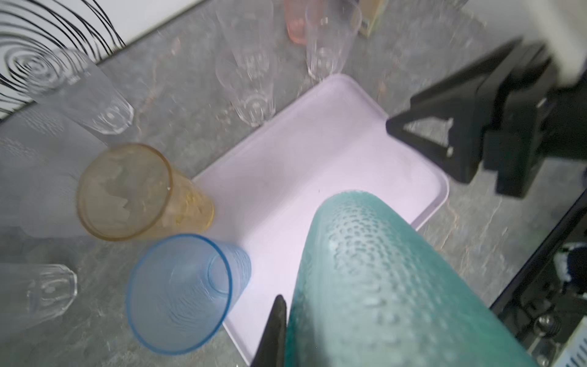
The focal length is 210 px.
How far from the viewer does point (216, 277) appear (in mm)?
296

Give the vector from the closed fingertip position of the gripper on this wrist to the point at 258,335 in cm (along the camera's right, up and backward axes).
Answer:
(-4.4, -13.7, -18.4)

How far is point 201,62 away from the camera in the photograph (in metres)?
0.388

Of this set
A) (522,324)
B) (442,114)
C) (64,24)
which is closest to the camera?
(442,114)

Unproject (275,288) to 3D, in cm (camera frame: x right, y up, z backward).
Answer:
(-2.3, -13.6, -29.3)

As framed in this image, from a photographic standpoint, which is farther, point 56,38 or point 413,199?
point 56,38

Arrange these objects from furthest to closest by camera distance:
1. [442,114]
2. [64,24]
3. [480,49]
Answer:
[480,49]
[64,24]
[442,114]

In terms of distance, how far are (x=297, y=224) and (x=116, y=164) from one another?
22.6 centimetres

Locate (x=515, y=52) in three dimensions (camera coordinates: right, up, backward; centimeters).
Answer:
(14.6, 8.2, -13.4)

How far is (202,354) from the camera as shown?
275 mm

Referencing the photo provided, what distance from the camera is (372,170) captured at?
33.6 centimetres

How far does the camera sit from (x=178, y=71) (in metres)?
0.383

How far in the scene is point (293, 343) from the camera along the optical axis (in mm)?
68

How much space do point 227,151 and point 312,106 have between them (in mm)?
164

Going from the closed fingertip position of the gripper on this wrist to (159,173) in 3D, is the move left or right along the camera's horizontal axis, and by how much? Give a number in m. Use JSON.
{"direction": "left", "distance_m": 0.122}

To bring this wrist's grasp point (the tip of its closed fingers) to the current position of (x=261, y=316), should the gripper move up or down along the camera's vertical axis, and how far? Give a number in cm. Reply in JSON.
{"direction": "down", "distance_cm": 11.7}

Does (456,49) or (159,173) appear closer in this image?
(159,173)

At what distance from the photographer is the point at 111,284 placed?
0.296 meters

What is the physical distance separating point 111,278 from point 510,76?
1.525 ft

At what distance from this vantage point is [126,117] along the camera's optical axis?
353 millimetres

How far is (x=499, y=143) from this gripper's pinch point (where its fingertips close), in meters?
0.144

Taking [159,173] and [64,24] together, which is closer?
[159,173]

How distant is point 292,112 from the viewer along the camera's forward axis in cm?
35.9

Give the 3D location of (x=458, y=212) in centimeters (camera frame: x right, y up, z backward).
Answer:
(26.1, -3.7, -32.2)

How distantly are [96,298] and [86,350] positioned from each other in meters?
0.060

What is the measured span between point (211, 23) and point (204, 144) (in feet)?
0.815

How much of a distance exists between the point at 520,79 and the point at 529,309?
0.329 meters
